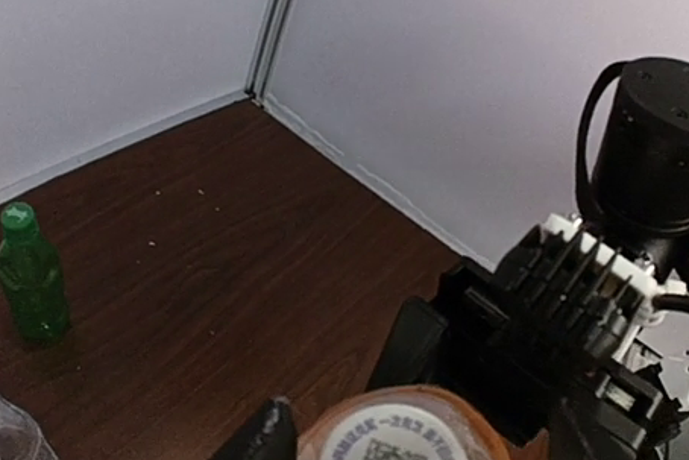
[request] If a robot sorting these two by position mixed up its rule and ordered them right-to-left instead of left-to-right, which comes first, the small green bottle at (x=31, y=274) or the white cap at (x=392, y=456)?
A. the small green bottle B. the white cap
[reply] B.
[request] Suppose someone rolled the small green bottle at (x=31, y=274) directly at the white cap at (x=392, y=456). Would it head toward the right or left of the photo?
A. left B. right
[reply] B.
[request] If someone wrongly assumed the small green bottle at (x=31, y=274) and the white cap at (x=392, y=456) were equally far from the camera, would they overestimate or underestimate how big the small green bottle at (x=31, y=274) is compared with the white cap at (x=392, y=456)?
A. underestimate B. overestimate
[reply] A.
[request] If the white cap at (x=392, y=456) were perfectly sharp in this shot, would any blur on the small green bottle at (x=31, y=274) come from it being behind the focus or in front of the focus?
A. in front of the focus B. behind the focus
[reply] B.
